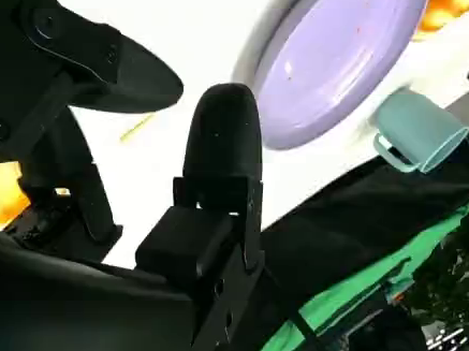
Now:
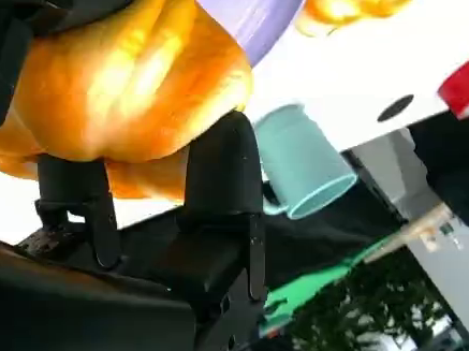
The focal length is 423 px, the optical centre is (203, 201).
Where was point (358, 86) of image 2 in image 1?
[449, 58]
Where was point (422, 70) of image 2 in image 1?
out of view
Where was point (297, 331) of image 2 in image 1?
[413, 302]
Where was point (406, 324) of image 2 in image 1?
out of view
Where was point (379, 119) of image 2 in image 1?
[468, 77]
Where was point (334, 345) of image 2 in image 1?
[457, 307]
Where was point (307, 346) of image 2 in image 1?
[428, 314]
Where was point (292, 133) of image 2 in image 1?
[409, 109]
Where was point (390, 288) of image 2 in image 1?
out of view
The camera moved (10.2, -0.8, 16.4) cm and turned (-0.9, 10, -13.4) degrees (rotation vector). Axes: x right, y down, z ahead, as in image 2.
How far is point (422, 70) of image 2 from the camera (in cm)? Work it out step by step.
In image 1: out of view, so can't triangulate
Depth ≈ 50.7 cm
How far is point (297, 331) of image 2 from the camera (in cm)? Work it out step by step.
In image 1: (413, 302)
Lens distortion: small
Without the rotation = (413, 302) rotated by (0.9, -10, 13.4) degrees = (302, 324)
Parallax in y = 324 - 331 = -7 px, too small to triangulate
Depth ≈ 388.6 cm
